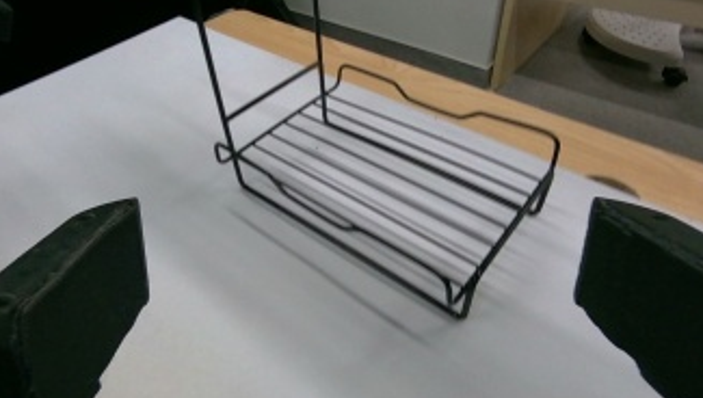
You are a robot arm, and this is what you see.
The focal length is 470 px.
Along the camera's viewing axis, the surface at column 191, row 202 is 14.3 inches out.
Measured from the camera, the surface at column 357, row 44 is 67.6 inches away.
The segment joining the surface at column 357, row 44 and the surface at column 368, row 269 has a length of 60.3 inches.
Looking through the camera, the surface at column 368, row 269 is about 12.4 inches away.
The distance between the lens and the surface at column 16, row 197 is 14.7 inches.
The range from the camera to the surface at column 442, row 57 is 63.6 inches.
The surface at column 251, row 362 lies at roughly 10.6 inches from the camera.
